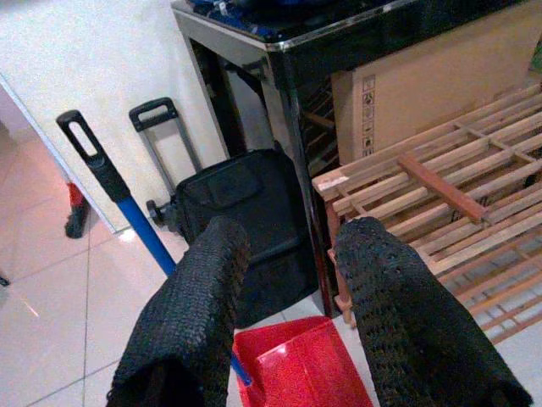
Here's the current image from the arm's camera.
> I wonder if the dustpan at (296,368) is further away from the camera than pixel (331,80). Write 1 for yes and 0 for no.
1
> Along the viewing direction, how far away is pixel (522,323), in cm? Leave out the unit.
78.9
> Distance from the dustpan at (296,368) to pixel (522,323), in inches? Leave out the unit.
20.9
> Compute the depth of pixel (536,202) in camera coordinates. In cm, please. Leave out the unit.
49.1
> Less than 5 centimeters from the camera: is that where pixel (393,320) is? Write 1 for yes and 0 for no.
0
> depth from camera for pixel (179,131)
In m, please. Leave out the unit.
1.211
